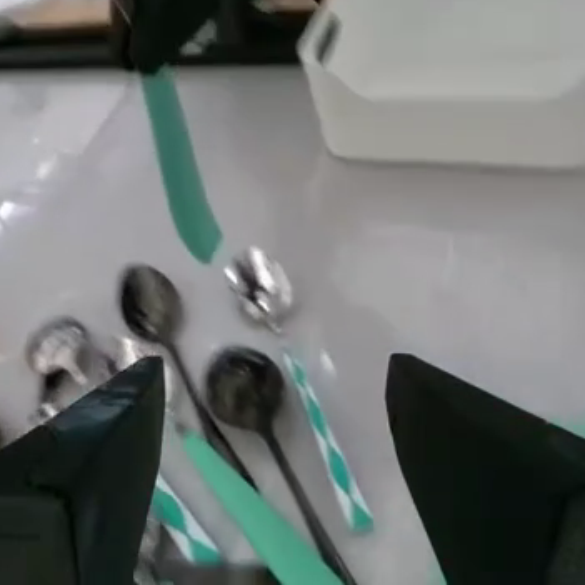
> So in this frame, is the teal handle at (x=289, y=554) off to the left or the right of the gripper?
right
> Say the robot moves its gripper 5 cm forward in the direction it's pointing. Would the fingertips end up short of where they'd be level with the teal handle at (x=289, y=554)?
yes
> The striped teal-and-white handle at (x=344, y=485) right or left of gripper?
right
